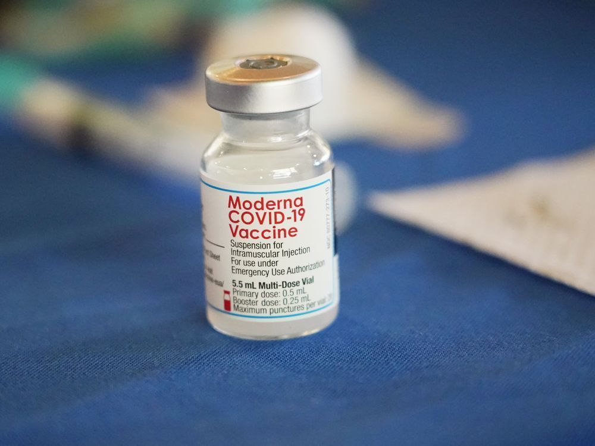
> What's the minimum gripper opening that fits around the glass vial @ (267,201) (centimetres)?
About 2.3 centimeters
> Measure the silver vial cap for me, longest side. (Unit: centimetres)
About 2.0 centimeters
> Can you measure the glass vial @ (267,201) to the silver vial cap @ (263,84) (centimetres)?
About 2.2 centimeters
